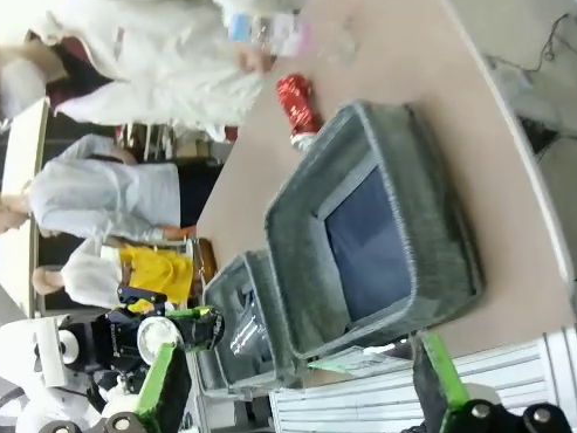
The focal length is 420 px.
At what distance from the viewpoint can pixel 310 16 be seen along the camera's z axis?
66.1 cm

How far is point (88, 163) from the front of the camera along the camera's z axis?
1.509m

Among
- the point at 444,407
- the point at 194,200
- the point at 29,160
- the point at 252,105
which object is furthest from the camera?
the point at 29,160

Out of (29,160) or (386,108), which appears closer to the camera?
(386,108)

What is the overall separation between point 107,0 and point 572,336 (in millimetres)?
966

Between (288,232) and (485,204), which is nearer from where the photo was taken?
(485,204)

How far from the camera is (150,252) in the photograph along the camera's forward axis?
2.861m

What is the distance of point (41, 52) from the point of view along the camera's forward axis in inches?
30.97

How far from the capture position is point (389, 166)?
368mm

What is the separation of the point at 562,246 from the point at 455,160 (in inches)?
5.52

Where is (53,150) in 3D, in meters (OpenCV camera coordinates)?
(-2.800, -0.816, 4.478)

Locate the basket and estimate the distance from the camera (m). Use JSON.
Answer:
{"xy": [430, 218], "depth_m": 0.363}

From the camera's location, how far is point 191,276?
114.07 inches

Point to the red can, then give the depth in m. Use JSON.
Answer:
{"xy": [295, 107], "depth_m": 0.642}

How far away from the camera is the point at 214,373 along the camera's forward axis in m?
1.160

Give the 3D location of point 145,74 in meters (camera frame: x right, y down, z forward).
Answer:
(-0.313, -0.316, 0.862)

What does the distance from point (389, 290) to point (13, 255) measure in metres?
5.515

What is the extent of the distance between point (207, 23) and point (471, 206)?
682mm

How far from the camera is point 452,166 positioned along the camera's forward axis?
0.401 m
